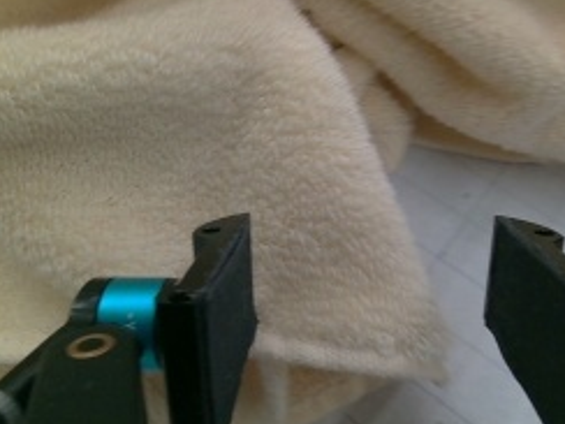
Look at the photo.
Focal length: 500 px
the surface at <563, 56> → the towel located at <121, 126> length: 12.6 centimeters
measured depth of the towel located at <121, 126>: 12.0 centimeters
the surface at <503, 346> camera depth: 9.3 centimeters
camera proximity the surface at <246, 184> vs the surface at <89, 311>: the surface at <89, 311>
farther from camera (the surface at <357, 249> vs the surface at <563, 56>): the surface at <563, 56>
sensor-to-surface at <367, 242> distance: 11.1 centimeters
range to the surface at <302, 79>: 11.9 centimeters
